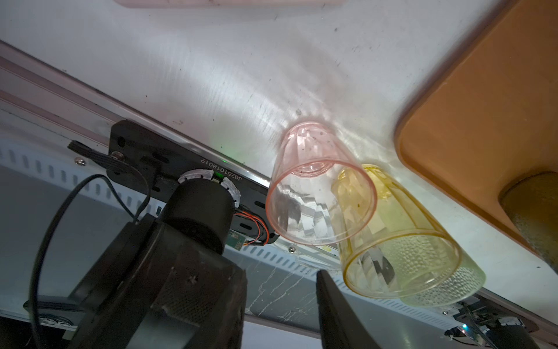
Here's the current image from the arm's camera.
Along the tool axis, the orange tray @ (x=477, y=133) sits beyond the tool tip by 0.111 m.
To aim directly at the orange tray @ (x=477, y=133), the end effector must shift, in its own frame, up.
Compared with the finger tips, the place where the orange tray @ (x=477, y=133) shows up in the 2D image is higher.
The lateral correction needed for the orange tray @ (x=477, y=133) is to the right.
